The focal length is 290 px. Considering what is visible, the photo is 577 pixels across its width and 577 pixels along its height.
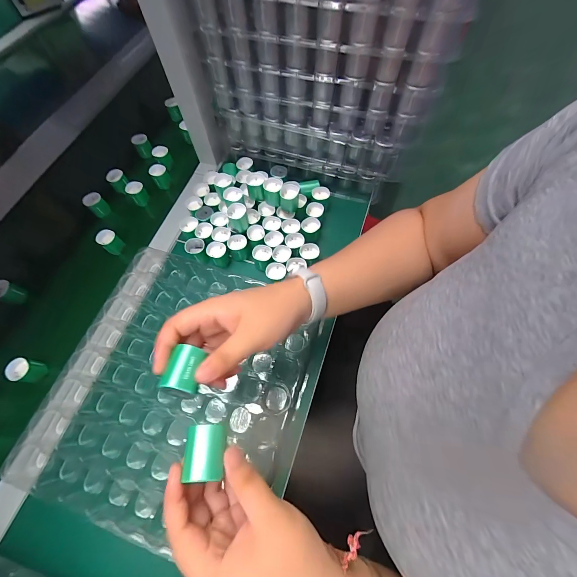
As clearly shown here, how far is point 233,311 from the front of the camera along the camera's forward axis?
25.1 centimetres

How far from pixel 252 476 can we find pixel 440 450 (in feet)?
0.435

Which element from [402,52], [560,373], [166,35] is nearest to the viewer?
[560,373]

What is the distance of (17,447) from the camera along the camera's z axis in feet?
1.142

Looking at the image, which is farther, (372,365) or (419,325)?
(372,365)

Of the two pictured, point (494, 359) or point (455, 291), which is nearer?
point (494, 359)

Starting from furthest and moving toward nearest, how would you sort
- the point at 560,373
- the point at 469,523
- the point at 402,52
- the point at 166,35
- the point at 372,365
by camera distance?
the point at 166,35
the point at 402,52
the point at 372,365
the point at 469,523
the point at 560,373

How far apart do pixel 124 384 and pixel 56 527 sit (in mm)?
185

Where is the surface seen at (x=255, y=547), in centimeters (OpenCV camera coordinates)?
(-2.2, 17.3, 19.4)

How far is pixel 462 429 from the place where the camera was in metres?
0.187

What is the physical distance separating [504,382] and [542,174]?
0.139 metres

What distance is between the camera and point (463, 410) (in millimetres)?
189

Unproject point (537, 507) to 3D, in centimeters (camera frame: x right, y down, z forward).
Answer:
(12.8, 11.3, 15.0)

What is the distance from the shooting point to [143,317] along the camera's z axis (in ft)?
1.451

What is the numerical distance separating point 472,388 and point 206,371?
0.619ft

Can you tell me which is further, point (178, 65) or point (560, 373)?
point (178, 65)

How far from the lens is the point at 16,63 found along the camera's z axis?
1.116m

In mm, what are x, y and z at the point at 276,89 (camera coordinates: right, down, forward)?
(-18, -284, 413)

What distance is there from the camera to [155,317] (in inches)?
17.69

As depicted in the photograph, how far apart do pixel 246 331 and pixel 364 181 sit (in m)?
0.381

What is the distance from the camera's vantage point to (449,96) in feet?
1.195

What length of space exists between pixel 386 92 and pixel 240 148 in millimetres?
272

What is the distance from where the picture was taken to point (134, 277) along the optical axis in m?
0.435
